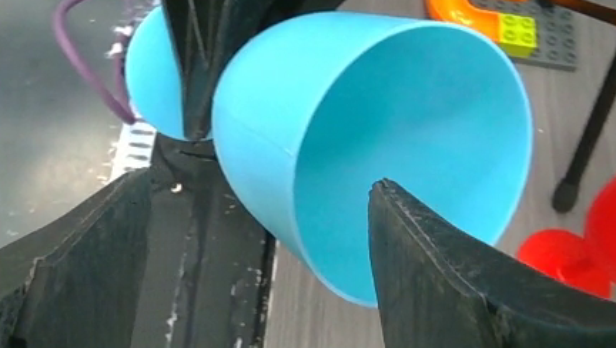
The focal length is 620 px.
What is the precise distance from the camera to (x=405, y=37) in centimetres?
17.9

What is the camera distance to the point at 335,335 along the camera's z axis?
0.47m

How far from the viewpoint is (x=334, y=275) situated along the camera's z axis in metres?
0.18

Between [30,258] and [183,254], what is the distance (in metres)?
0.39

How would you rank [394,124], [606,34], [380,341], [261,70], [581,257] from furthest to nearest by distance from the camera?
[606,34], [581,257], [380,341], [394,124], [261,70]

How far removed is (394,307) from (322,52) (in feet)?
0.24

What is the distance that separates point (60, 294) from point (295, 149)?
0.258 feet

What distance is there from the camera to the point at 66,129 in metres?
0.50

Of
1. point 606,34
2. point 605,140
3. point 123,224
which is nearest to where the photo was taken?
point 123,224

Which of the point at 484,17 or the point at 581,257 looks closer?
the point at 581,257

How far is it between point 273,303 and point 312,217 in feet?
0.90

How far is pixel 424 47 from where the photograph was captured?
0.602 ft

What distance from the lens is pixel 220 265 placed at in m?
0.47

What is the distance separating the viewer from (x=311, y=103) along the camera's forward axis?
15.1 centimetres

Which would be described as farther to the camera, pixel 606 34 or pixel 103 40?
pixel 606 34

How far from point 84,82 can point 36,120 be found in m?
0.05

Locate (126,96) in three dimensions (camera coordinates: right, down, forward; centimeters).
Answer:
(-15.6, -6.6, 51.3)

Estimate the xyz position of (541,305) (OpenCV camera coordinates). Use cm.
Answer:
(2.7, 1.5, 7.5)

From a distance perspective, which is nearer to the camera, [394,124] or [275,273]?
[394,124]

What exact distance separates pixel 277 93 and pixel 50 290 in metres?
0.10

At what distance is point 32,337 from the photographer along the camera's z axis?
0.245 feet

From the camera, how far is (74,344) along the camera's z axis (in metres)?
0.09

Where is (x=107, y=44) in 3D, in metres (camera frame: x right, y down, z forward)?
(-0.179, -0.115, 0.531)
